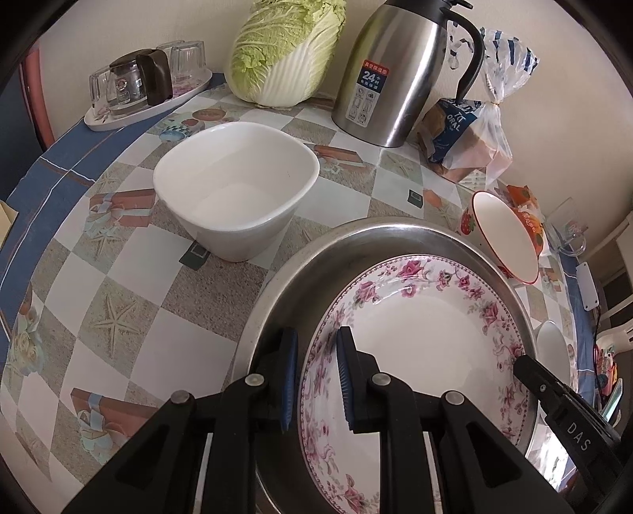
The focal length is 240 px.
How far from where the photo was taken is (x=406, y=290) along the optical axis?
0.156 m

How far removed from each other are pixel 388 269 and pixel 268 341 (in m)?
0.081

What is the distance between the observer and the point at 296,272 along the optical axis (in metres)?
0.122

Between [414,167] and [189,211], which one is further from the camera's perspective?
[414,167]

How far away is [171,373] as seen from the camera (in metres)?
0.133

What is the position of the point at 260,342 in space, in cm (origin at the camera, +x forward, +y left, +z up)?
(10.2, 2.4, -3.1)

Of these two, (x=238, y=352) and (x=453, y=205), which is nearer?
(x=238, y=352)

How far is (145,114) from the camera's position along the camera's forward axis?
0.805 ft

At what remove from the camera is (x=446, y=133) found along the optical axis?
0.259 meters

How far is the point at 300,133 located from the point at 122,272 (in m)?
0.260

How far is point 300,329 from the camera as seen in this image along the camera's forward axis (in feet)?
0.368

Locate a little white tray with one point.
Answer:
[120,122]

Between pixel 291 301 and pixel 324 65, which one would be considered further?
pixel 324 65

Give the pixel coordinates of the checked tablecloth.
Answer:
(79,301)

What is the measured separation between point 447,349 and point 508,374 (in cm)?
6.5

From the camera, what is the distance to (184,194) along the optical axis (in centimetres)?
17.0

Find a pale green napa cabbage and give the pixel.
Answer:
(285, 51)

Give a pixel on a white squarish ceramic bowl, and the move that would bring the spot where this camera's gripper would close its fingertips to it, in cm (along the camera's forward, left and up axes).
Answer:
(237, 190), offset (8.3, 7.4, 11.2)

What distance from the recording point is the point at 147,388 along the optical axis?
0.123 m

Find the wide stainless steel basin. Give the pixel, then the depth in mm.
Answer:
[317,261], 129 mm

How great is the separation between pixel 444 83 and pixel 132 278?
513 mm

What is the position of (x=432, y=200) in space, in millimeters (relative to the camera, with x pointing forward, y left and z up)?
(272, -147, 90)
